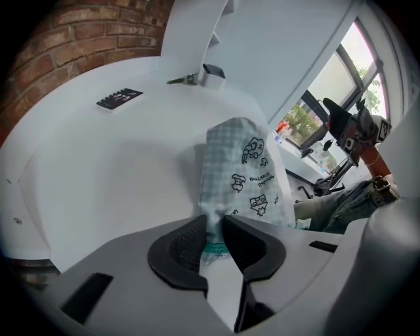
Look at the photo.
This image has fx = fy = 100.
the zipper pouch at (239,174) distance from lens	13.2 centimeters
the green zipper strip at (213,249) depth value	10.0 centimeters
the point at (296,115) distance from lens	105.1 centimeters
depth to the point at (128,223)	7.7 centimeters
